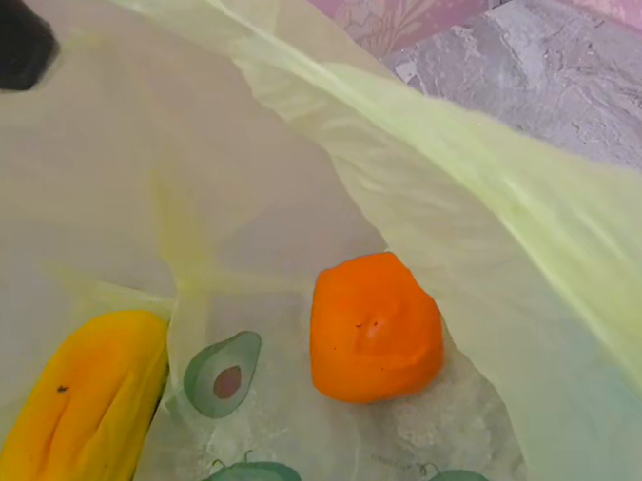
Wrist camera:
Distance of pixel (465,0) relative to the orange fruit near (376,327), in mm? Estimated: 541mm.
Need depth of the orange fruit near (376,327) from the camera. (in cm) 31cm from the camera.
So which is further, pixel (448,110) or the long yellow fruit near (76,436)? The long yellow fruit near (76,436) is farther.
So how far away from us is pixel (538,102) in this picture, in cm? Pixel (538,102) sits about 53cm away.
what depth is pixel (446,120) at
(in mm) Somewhere near 90mm.
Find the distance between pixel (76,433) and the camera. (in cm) It's roughly 31cm from the lens.
